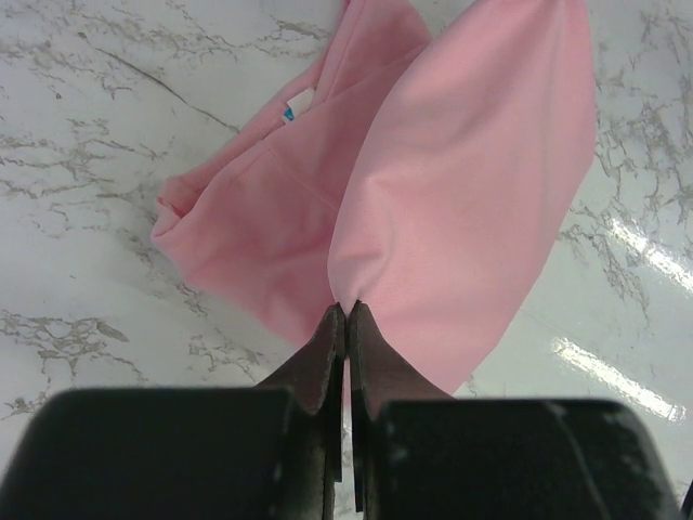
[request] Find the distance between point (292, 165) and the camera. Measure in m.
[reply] 0.249m
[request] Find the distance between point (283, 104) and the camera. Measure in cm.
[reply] 25.7cm
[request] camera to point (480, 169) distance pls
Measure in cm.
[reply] 19.3cm
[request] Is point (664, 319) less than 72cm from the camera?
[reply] yes
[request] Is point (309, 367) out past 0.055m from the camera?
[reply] yes
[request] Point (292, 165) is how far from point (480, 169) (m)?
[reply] 0.109m
